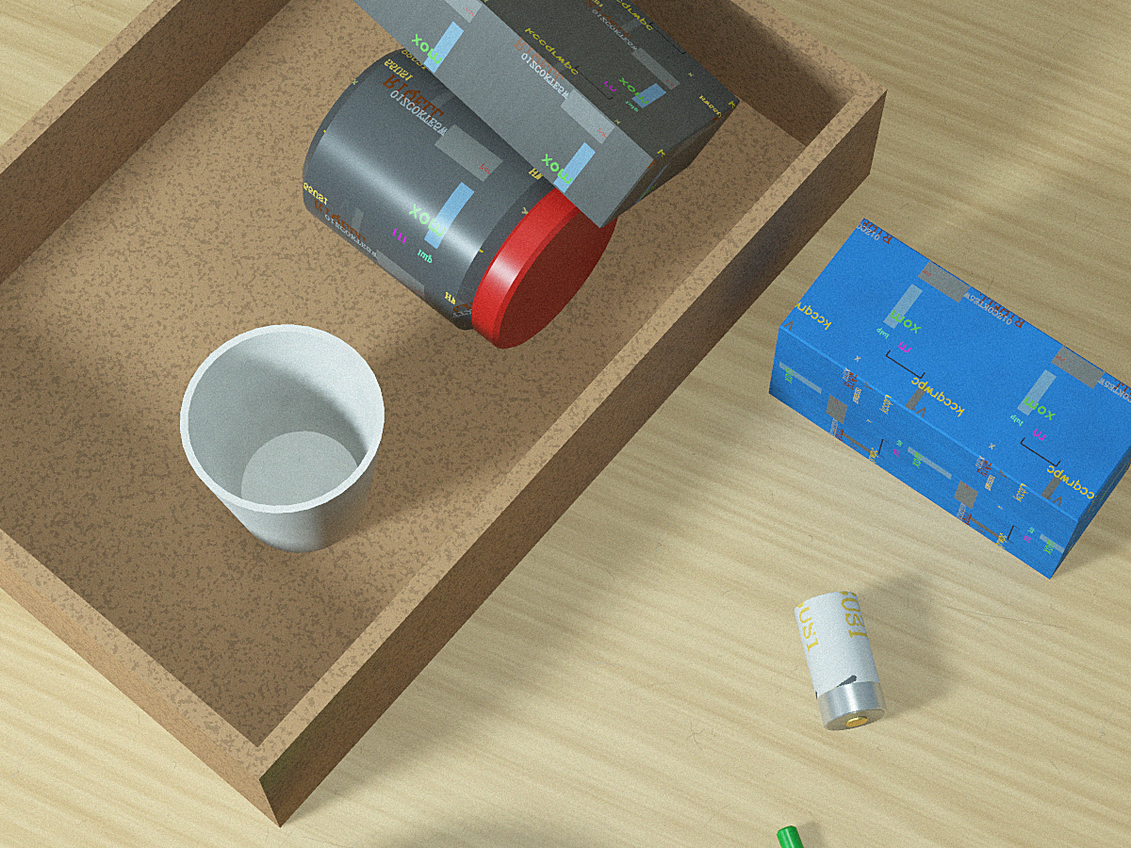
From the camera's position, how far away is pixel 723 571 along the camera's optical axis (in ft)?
3.616

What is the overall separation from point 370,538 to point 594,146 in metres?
0.188

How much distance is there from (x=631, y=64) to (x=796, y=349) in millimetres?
133

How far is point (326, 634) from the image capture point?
1.090 metres

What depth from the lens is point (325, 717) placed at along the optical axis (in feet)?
3.327

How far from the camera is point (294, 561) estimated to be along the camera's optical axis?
1.102 m

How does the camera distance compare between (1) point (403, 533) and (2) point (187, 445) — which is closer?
(2) point (187, 445)

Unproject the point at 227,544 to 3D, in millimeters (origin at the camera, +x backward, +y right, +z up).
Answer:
(-1105, -139, -49)

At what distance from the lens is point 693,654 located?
108.9cm

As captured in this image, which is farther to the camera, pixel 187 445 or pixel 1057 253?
pixel 1057 253

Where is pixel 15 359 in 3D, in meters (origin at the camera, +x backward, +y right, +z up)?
(-1.137, -0.233, 0.027)

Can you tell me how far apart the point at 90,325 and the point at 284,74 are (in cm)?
14.4

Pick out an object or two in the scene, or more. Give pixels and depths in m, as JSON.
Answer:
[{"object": "battery", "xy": [840, 660], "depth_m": 1.060}, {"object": "box", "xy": [955, 397], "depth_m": 1.056}]

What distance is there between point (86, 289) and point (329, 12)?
16.9cm

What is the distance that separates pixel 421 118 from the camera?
108.1 cm

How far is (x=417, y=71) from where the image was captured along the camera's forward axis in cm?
109.4

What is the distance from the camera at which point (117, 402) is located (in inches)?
44.47
